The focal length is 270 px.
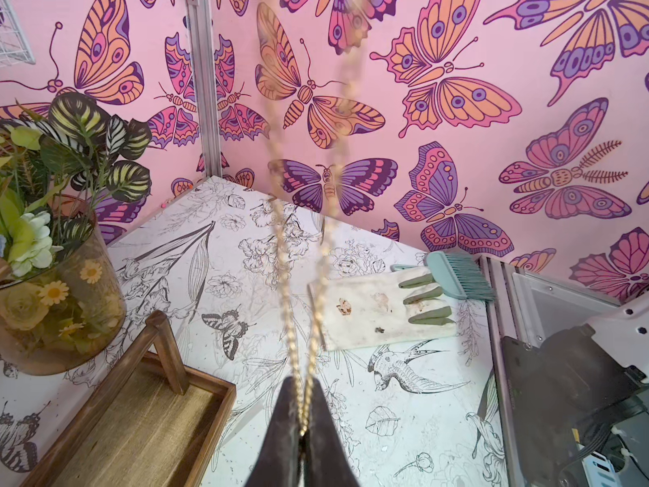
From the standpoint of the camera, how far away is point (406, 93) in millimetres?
531

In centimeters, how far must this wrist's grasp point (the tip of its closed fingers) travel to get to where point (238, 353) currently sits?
34.9

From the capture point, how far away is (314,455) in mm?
64

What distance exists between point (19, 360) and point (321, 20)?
67.4 centimetres

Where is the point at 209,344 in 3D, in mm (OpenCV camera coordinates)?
(-177, 143, 405)

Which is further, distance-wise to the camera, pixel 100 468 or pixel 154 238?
pixel 154 238

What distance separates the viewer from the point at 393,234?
0.71 metres

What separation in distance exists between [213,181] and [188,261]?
0.29 meters

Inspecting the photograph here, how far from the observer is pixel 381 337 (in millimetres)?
462

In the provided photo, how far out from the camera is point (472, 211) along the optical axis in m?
0.61

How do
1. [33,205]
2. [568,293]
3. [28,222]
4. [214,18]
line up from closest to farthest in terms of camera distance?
1. [28,222]
2. [33,205]
3. [214,18]
4. [568,293]

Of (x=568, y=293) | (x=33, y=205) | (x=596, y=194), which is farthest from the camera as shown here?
(x=568, y=293)

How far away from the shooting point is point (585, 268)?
1.980 feet

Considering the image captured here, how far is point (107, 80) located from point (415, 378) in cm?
69.4

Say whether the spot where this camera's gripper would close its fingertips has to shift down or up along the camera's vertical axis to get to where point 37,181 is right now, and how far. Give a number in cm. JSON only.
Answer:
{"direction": "up", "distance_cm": 12.5}

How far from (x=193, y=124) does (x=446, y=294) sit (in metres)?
0.70

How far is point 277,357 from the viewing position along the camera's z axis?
1.349ft

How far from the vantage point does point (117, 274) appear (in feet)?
1.52

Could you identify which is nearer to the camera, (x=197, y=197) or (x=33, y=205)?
(x=33, y=205)

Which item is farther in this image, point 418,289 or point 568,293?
point 568,293

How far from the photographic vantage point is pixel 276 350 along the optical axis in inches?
16.45

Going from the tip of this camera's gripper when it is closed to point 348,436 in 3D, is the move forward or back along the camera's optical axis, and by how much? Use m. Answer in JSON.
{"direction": "forward", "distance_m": 0.259}

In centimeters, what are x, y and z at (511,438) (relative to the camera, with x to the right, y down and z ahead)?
(24.6, 24.1, 38.7)

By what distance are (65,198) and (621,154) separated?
0.84 metres

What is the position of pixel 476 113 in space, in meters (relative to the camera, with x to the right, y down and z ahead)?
(0.272, -0.221, 0.513)

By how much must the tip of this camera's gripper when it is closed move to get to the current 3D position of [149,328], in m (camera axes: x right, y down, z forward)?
(-0.161, 0.028, 0.154)

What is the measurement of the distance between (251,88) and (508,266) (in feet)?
2.31
